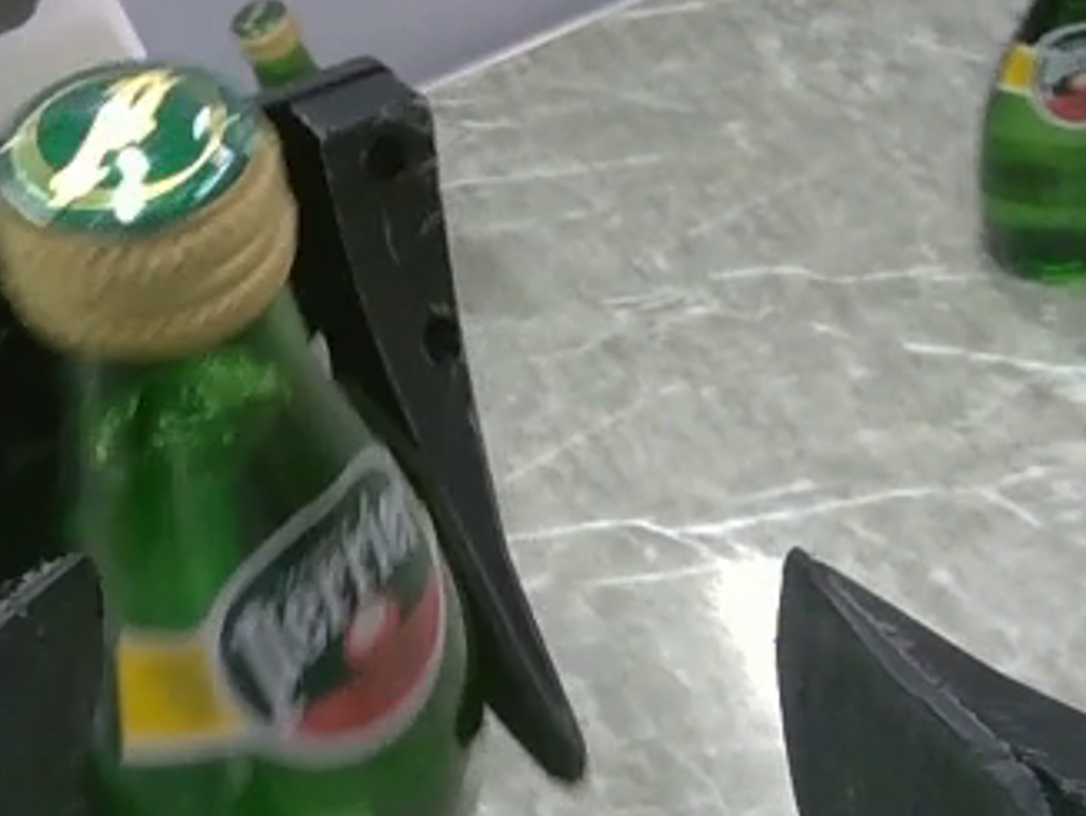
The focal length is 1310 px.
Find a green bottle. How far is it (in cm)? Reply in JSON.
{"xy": [271, 41], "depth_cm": 56.8}
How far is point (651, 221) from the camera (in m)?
0.694
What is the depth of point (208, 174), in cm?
13.0
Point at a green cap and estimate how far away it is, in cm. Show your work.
Position in the image: (124, 148)
Edge pixels: (1, 149), (251, 149)
Span in the image = 251 − 1 = 250 px
True span ≈ 2.6 cm
Depth = focal length × true span / span in the image = 1310 × 2.6 / 250 = 13.6 cm
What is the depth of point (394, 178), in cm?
21.4
